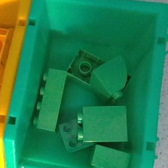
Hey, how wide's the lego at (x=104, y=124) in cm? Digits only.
3.8

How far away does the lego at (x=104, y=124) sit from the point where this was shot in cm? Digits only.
22.1

